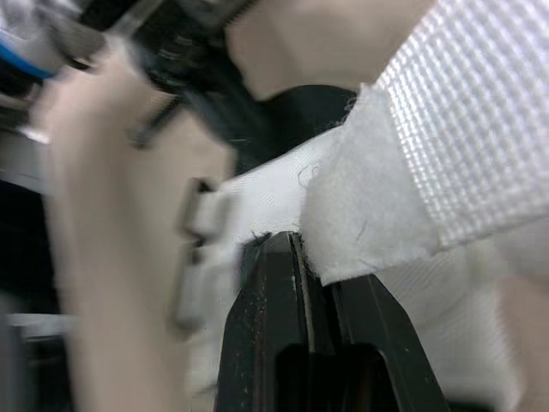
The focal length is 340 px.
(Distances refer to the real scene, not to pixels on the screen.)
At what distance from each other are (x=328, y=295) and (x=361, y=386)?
0.055ft

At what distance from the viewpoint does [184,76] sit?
17.5 centimetres

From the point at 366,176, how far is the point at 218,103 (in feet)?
0.44

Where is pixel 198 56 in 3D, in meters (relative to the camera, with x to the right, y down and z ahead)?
(-0.039, -0.077, 0.170)

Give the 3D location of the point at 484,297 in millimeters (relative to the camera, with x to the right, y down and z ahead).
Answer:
(63, 27, 100)

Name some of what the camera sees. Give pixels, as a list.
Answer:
- strap (369,215)

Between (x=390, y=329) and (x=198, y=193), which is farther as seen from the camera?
(x=198, y=193)

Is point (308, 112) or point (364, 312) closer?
point (364, 312)

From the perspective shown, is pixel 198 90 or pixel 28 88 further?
pixel 28 88

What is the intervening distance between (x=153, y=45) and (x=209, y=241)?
107mm

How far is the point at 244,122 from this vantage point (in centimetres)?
17.1

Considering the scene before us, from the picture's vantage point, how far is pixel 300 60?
0.22 metres

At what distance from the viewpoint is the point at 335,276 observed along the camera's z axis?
0.07 m

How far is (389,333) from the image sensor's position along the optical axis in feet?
0.20

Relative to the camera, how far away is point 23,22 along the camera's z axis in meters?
0.22

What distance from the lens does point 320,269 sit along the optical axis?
0.227 feet

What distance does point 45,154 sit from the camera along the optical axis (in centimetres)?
34.5
